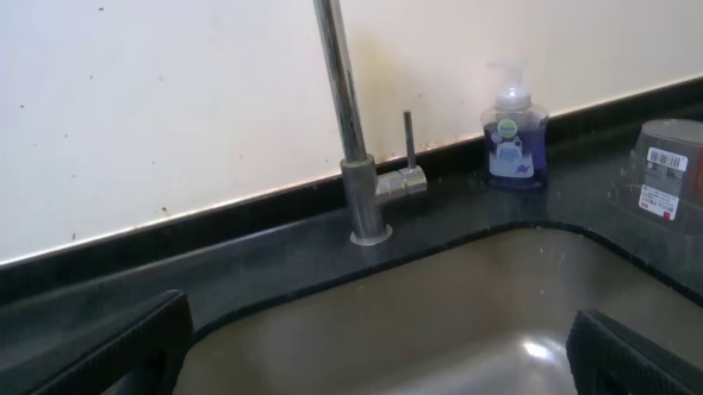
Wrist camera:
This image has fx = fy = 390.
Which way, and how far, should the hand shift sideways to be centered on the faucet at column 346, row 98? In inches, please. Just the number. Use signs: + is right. -1.6
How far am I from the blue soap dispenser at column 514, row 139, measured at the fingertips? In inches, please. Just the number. 17.4
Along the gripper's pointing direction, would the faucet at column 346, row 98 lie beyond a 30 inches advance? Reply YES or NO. NO
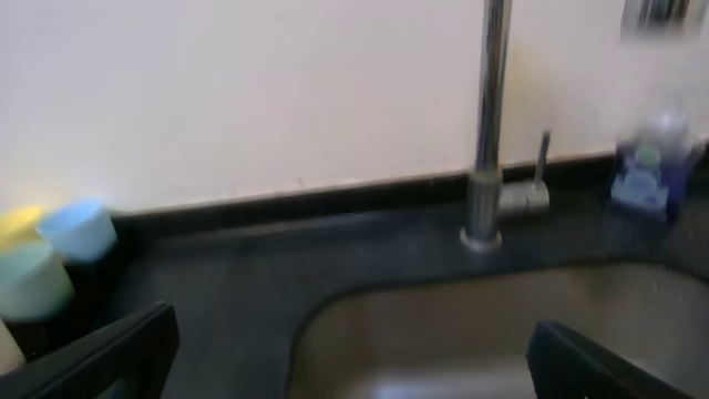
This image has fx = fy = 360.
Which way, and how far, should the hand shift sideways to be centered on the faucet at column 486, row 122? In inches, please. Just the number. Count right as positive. 5.3
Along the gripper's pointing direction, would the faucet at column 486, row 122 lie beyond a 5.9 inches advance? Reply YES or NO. YES
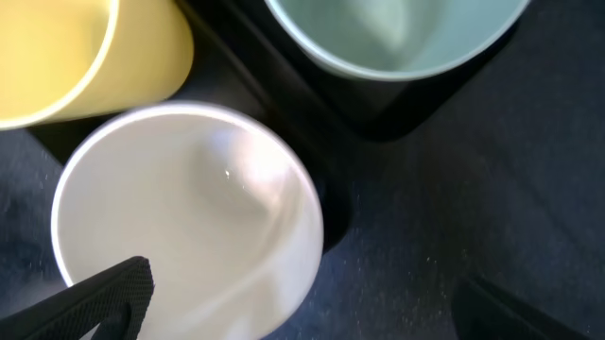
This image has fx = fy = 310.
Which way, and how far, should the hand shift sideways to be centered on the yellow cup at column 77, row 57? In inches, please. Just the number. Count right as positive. -4.3
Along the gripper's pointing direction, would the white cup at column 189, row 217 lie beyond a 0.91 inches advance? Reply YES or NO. YES
